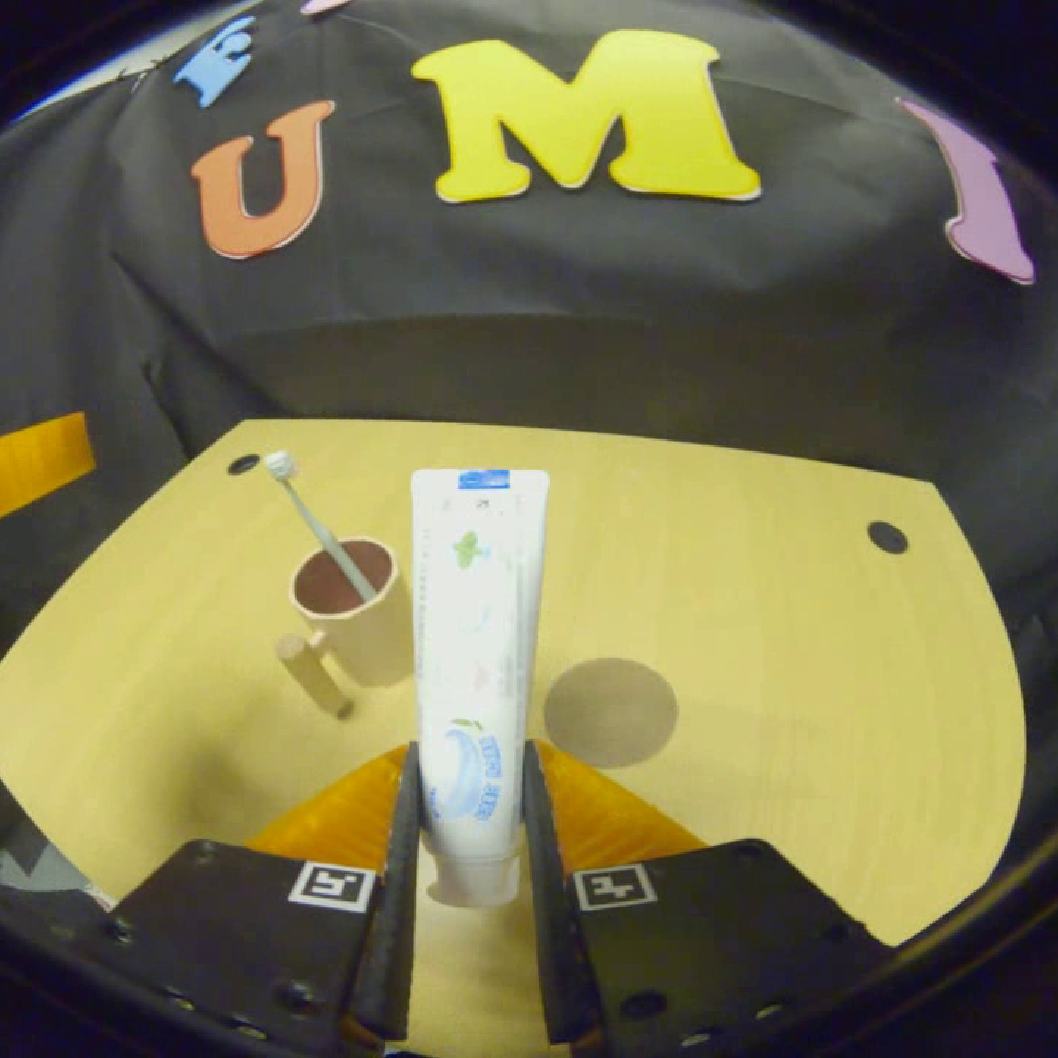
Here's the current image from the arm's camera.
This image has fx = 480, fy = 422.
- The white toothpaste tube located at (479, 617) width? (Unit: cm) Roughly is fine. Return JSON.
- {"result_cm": 3}
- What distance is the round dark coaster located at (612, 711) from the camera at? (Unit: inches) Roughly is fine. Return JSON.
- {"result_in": 13}
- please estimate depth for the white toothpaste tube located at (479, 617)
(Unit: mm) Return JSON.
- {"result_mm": 113}
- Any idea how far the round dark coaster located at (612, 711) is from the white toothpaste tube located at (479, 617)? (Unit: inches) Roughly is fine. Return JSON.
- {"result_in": 10}
